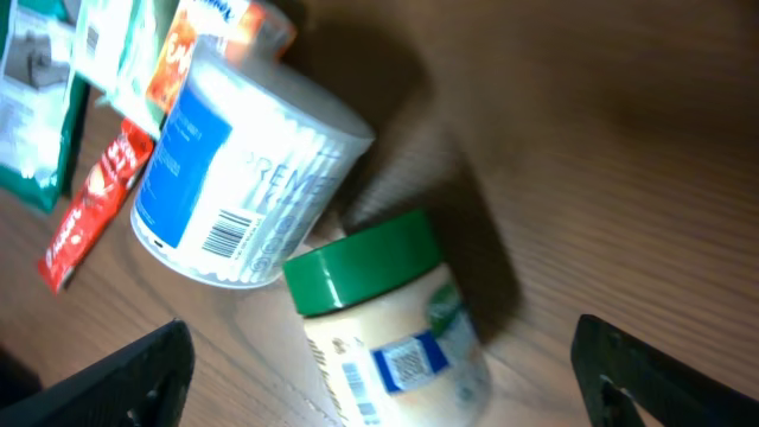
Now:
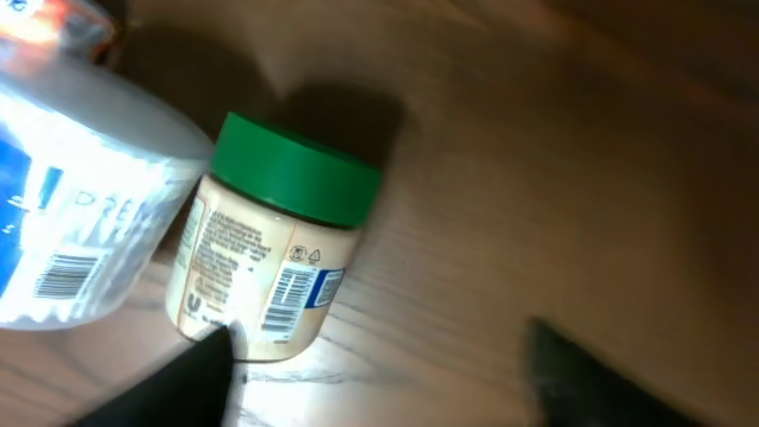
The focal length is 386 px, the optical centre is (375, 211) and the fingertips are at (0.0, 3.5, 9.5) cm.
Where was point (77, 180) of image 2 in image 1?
[247, 144]
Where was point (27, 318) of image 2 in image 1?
[194, 267]
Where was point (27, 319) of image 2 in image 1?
[194, 268]
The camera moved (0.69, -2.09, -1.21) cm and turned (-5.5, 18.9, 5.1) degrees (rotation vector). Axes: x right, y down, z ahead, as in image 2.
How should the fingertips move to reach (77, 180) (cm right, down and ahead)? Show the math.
Match in image 1: (247, 144)
Lens distortion: small
Corrected for the turn = (247, 144) rotated by (5.5, -18.9, -5.1) degrees = (67, 108)
Parallax in y = 108 − 180 = -72 px
Pixels from centre = 108 − 211 = -103 px
Depth = (focal length × move down − pixels from centre × move ahead) ÷ parallax = (386 × (-2.09) − (-103) × (-1.21)) ÷ (-72) = (-806.74 − 124.63) ÷ (-72) = -931.37 ÷ (-72) = 12.9 cm
Right of the camera = (x − centre x) × depth ÷ focal length = (77 − 375) × 12.9 ÷ 386 = -10.0 cm
Down from the camera = (y − centre y) × depth ÷ focal length = (180 − 211) × 12.9 ÷ 386 = -1.0 cm
Offset = (right, down, depth) − fingertips = (-10.0, -1.0, 12.9) − (0.0, 3.5, 9.5) = (-10.0, -4.5, 3.4) cm
Between the fingers? no
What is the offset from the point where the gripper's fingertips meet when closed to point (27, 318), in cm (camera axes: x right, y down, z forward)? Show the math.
Match in image 1: (194, 267)
Lens distortion: small
Corrected for the turn = (194, 267) rotated by (5.5, -18.9, -5.1) degrees = (13, 265)
Parallax in y = 265 − 318 = -53 px
Pixels from centre = 265 − 211 = 54 px
Depth = (focal length × move down − pixels from centre × move ahead) ÷ parallax = (386 × (-2.09) − 54 × (-1.21)) ÷ (-53) = (-806.74 − (-65.34)) ÷ (-53) = -741.4 ÷ (-53) = 14.0 cm
Right of the camera ≈ -12.8 cm
Down from the camera ≈ 3.9 cm
Offset = (right, down, depth) − fingertips = (-12.8, 3.9, 14.0) − (0.0, 3.5, 9.5) = (-12.8, 0.4, 4.5) cm
Between the fingers? no
